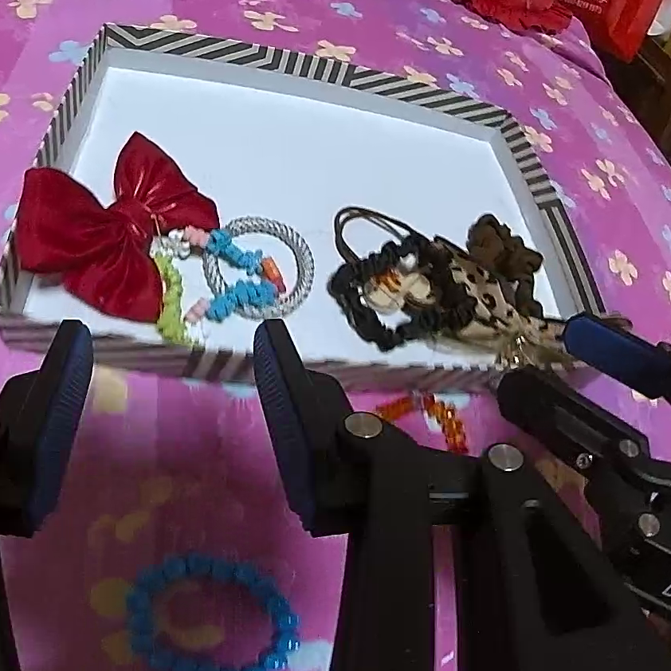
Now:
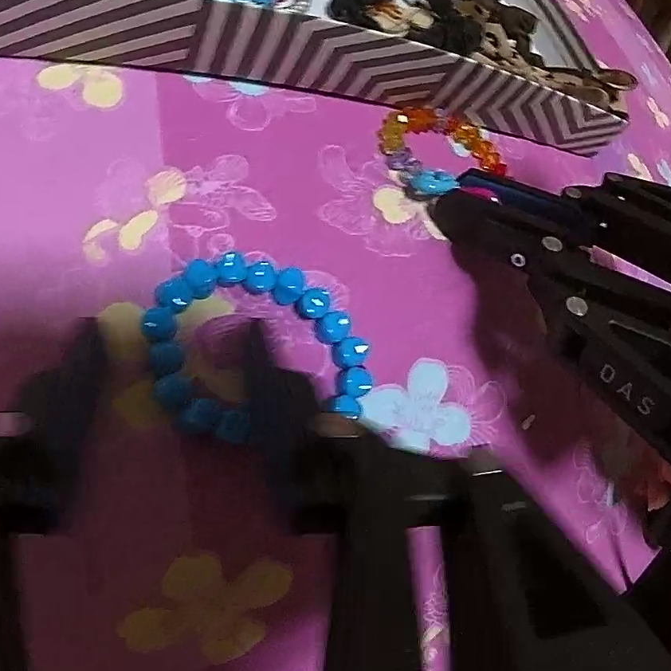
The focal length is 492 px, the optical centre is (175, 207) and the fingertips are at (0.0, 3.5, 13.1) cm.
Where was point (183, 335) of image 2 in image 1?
[156, 607]
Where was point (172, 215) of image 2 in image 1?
[159, 514]
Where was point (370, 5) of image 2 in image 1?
[371, 278]
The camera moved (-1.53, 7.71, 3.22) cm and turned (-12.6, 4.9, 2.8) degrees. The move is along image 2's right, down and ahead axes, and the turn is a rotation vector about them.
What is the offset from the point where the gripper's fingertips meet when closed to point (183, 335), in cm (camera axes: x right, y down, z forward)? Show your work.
In image 1: (156, 607)
Lens distortion: too large to triangulate
Depth ≈ 13.1 cm
Right of the camera = (x − centre x) × depth / focal length = (183 − 175) × 13.1 / 492 = 0.2 cm
Down from the camera = (y − centre y) × depth / focal length = (335 − 207) × 13.1 / 492 = 3.4 cm
Offset = (right, down, depth) − fingertips = (0.2, 3.4, 13.1) − (0.0, 3.5, 13.1) = (0.2, -0.1, 0.0) cm
Is that point where the fingertips would close? yes
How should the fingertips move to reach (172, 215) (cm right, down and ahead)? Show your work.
In image 1: (159, 514)
Lens distortion: too large to triangulate
Depth ≈ 14.8 cm
Right of the camera = (x − centre x) × depth / focal length = (172 − 175) × 14.8 / 492 = -0.1 cm
Down from the camera = (y − centre y) × depth / focal length = (215 − 207) × 14.8 / 492 = 0.2 cm
Offset = (right, down, depth) − fingertips = (-0.1, 0.2, 14.8) − (0.0, 3.5, 13.1) = (-0.1, -3.3, 1.7) cm
Is that point where the fingertips would close? no
